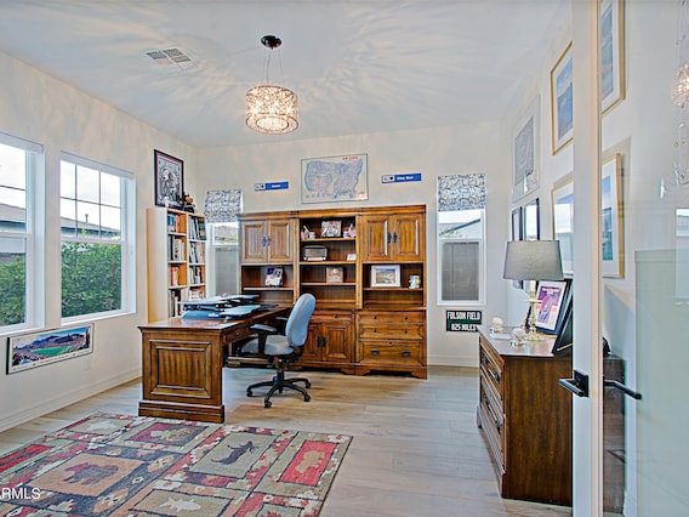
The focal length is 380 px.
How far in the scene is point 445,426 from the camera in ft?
9.96

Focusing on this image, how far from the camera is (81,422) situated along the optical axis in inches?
123

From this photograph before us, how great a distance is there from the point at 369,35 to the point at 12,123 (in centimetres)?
307

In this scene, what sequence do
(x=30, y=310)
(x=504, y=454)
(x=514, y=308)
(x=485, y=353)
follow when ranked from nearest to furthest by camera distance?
(x=504, y=454), (x=485, y=353), (x=30, y=310), (x=514, y=308)

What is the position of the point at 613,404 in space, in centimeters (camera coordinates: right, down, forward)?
(85, 46, 119)

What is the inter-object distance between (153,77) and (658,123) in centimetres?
382

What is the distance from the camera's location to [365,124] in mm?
4728

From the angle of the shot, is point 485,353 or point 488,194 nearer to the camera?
point 485,353

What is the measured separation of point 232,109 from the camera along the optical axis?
13.9 feet

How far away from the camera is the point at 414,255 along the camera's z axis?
460cm

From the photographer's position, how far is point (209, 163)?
5.64m

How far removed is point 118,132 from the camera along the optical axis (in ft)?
14.0

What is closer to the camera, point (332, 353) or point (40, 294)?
point (40, 294)

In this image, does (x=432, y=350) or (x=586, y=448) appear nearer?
(x=586, y=448)

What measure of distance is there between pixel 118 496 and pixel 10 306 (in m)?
2.17

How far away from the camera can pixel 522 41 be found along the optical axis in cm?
298

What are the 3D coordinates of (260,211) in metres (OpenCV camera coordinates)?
(-1.19, -0.66, 5.30)

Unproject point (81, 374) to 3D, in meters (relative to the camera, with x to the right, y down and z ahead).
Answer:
(-2.64, 1.16, 3.75)

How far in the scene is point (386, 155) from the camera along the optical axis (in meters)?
5.05

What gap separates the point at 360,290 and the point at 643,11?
3.75 metres

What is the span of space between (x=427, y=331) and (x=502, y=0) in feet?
11.6

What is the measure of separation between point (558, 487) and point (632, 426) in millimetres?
1159

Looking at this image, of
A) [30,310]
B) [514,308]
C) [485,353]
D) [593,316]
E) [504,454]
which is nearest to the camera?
[593,316]
